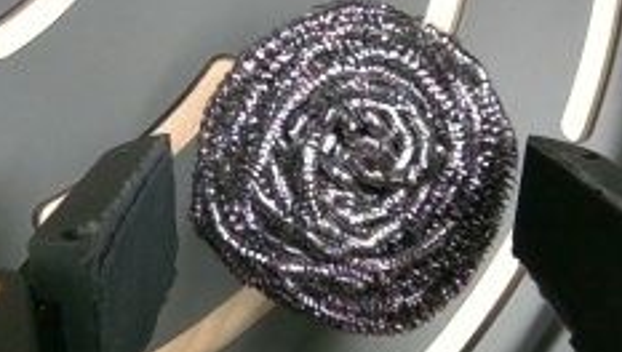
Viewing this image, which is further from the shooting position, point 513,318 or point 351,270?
point 513,318

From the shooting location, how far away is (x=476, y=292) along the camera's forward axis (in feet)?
0.460

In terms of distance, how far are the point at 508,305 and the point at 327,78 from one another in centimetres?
8.6

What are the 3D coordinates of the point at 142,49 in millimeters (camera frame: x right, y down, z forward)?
(-38, -29, 130)

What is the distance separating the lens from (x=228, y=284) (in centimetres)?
13.3

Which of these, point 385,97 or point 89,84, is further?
point 89,84

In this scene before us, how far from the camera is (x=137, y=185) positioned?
82 millimetres

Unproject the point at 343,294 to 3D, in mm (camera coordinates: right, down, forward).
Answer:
(5, 17, 84)

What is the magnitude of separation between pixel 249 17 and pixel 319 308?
0.246ft

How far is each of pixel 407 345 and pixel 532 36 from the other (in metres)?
0.080

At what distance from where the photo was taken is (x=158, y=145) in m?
0.092

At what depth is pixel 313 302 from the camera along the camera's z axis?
85 millimetres

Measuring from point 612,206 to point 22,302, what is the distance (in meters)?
0.073

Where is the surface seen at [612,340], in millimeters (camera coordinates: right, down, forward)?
(39, 21, 78)

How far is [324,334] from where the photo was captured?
0.135 m

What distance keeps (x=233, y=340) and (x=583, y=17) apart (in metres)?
0.115

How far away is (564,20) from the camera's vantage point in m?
0.142

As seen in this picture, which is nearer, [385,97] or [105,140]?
[385,97]

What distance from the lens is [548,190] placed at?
9.1 centimetres

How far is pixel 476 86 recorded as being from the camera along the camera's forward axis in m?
0.085

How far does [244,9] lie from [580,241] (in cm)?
8.7
